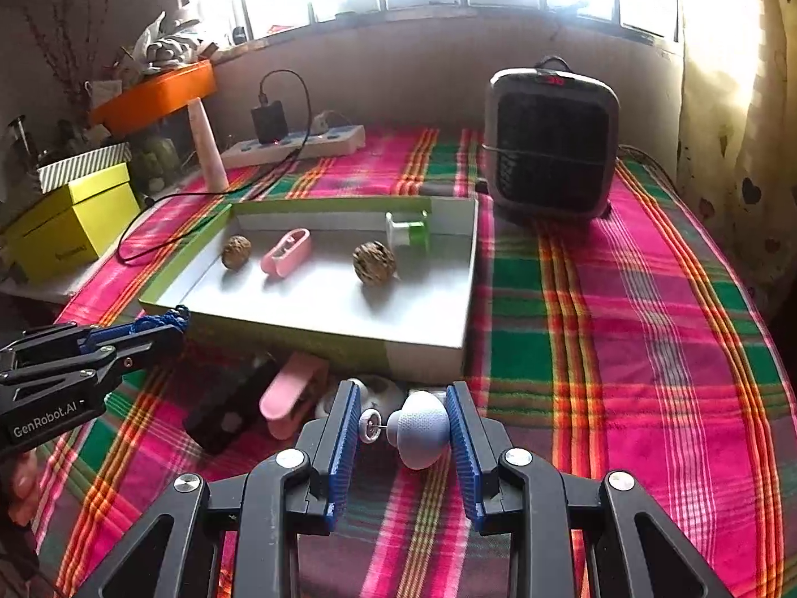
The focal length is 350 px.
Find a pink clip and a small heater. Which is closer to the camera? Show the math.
Pink clip: pixel (293, 248), depth ≈ 26.7 cm
Small heater: pixel (550, 130), depth ≈ 23.5 cm
Comparison: 23.5 < 26.7
Closer to the camera: small heater
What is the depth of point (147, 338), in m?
0.144
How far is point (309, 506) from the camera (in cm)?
6.7
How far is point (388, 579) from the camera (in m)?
0.116
